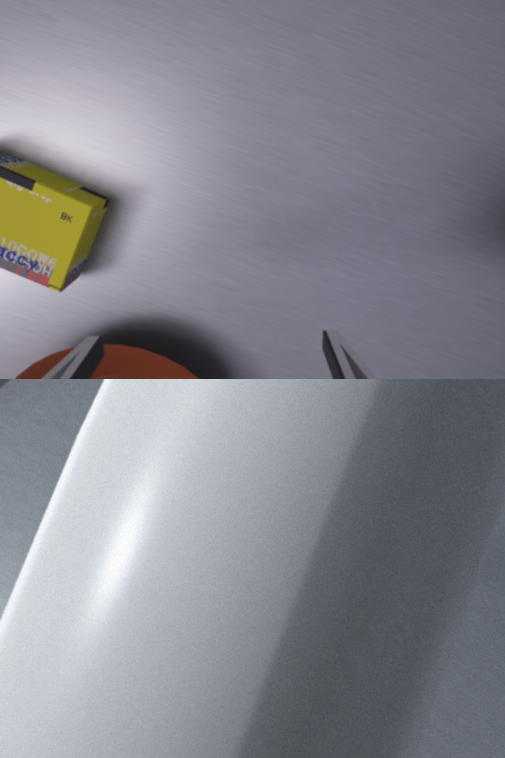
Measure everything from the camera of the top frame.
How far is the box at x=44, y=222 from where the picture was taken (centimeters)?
17.1 cm
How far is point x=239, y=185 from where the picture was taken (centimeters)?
18.9 cm
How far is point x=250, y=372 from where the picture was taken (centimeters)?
21.1 cm
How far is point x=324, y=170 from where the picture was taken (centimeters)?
18.7 cm
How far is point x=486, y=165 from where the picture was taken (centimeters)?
18.6 cm
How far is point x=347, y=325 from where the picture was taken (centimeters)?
20.5 cm
